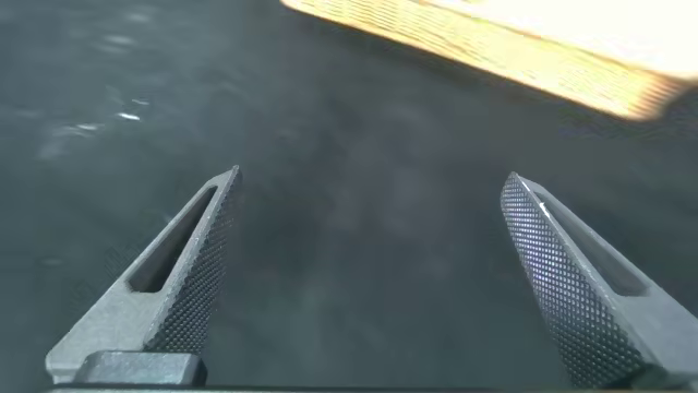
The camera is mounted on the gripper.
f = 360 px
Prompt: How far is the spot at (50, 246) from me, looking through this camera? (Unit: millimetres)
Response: 337 mm

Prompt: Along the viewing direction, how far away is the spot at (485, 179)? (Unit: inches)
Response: 12.9 in

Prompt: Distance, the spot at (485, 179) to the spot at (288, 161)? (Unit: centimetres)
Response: 18.8 cm

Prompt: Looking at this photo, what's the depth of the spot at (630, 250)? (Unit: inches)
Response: 11.8 in

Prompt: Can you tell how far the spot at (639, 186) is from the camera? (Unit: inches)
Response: 12.5 in

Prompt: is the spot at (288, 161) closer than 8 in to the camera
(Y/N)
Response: N

